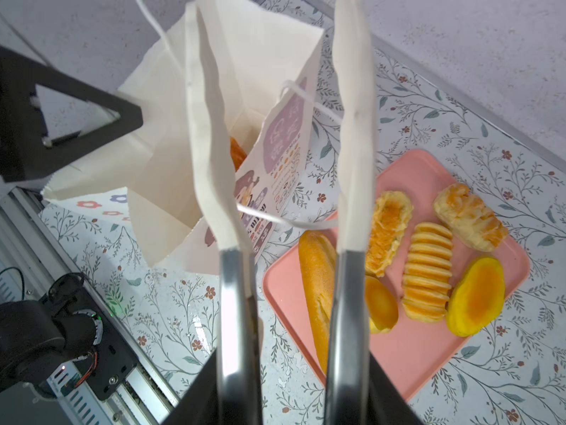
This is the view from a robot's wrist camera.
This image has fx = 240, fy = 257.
To centre the flat pink tray at x=414, y=353 in a zoomed-in view, which direction should the view window pan, left or right?
right
If the golden-yellow toy breads at x=427, y=272 is the target, is a leftward correction in the camera view the wrong move?
yes
